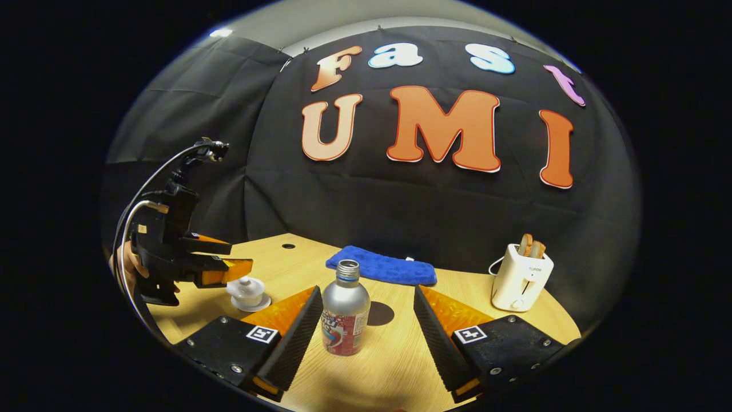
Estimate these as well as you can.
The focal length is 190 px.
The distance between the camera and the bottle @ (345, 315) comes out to 0.176 m.
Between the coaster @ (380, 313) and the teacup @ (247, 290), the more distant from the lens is the coaster.
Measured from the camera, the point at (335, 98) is 0.629 m away.
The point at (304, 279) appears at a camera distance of 0.440 m.
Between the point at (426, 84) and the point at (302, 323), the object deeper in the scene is the point at (426, 84).
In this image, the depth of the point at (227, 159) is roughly 0.753 m.
